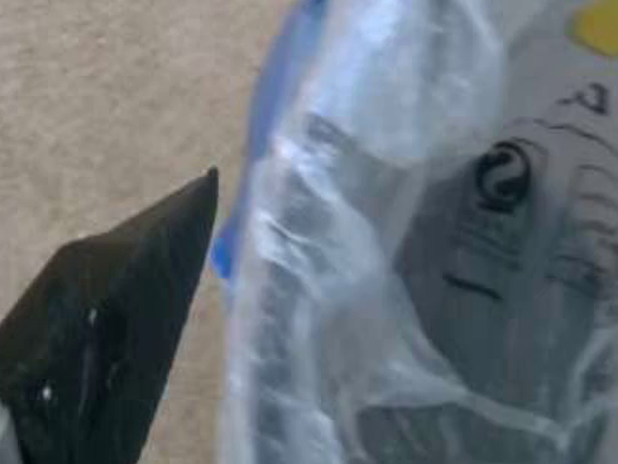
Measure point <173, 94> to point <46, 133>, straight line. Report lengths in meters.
0.080
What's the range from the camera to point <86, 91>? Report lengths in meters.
0.426
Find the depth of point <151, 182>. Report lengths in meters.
0.419
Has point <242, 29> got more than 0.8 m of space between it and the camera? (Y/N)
N.
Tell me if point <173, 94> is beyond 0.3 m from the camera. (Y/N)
Y.
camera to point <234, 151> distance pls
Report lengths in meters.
0.422
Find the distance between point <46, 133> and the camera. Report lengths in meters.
0.422
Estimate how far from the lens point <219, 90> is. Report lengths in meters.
0.427
